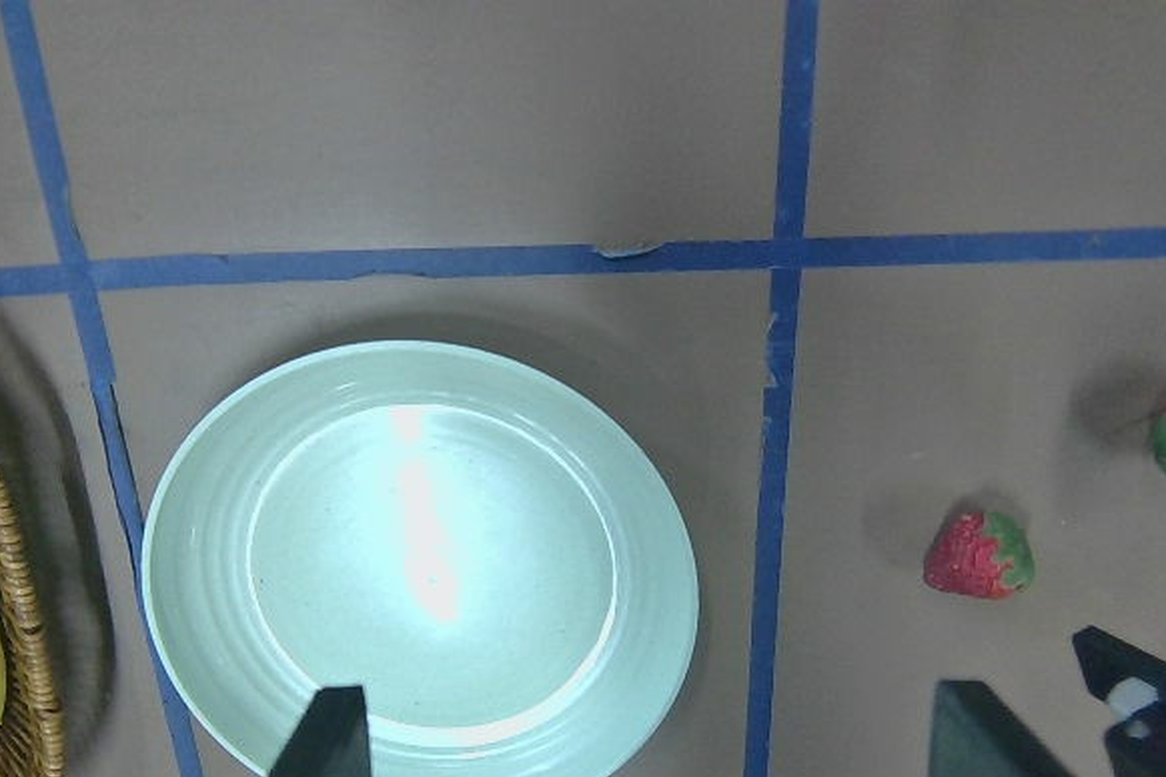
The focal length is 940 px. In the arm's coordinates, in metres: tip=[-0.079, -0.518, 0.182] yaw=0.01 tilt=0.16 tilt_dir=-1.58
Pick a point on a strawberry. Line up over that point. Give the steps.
Strawberry: pixel (976, 559)
Where the gripper would land: (624, 402)
Gap right in the image ≈ 0.120 m
Gap up in the image ≈ -0.051 m
Image right, in the arm's axes = (cos(yaw), sin(yaw)) = (cos(0.01), sin(0.01)) = (1.000, 0.010)
Image up, in the arm's axes = (-sin(yaw), cos(yaw)) = (-0.010, 1.000)
Move = gap right · image right + gap up · image up = 0.120 · (1.000, 0.010) + (-0.051) · (-0.010, 1.000) = (0.121, -0.050) m
Target = tip + move = (-0.079, -0.518) + (0.121, -0.050) = (0.042, -0.568) m
Distance to move = √(0.121² + (-0.050)²) = 0.131 m
Lined up before the move (within 0.02 m)? 0.131 ≥ 0.02, so no
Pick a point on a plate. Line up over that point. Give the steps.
Plate: pixel (415, 521)
Where the gripper would land: (624, 402)
Gap right in the image ≈ -0.076 m
Gap up in the image ≈ -0.042 m
Image right, in the arm's axes = (cos(yaw), sin(yaw)) = (cos(0.01), sin(0.01)) = (1.000, 0.010)
Image up, in the arm's axes = (-sin(yaw), cos(yaw)) = (-0.010, 1.000)
Move = gap right · image right + gap up · image up = -0.076 · (1.000, 0.010) + (-0.042) · (-0.010, 1.000) = (-0.076, -0.043) m
Target = tip + move = (-0.079, -0.518) + (-0.076, -0.043) = (-0.155, -0.561) m
Distance to move = √((-0.076)² + (-0.043)²) = 0.087 m
Lined up before the move (within 0.02 m)? 0.087 ≥ 0.02, so no
